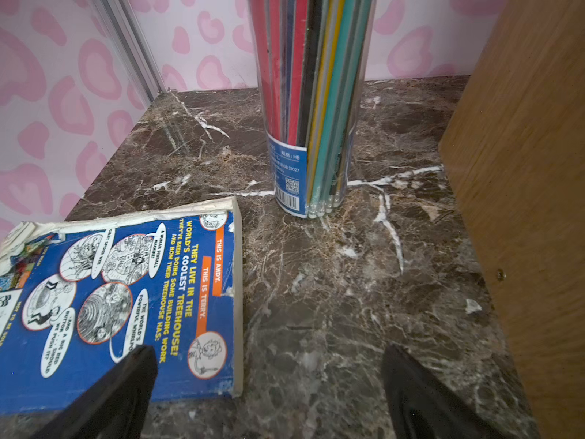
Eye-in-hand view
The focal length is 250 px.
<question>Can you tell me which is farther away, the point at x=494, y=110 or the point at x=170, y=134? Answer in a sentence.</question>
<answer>Of the point at x=494, y=110 and the point at x=170, y=134, the one farther from the camera is the point at x=170, y=134.</answer>
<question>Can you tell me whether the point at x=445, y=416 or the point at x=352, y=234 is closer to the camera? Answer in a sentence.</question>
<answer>Between the point at x=445, y=416 and the point at x=352, y=234, the one more in the foreground is the point at x=445, y=416.</answer>
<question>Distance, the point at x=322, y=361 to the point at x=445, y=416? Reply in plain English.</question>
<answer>Straight-line distance, the point at x=322, y=361 to the point at x=445, y=416: 9.7 centimeters.</answer>
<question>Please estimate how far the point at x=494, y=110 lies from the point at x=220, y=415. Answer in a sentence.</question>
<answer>The Euclidean distance from the point at x=494, y=110 to the point at x=220, y=415 measures 25.8 centimeters.</answer>
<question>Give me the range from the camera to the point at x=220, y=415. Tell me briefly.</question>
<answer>The depth of the point at x=220, y=415 is 14.2 centimeters.</answer>
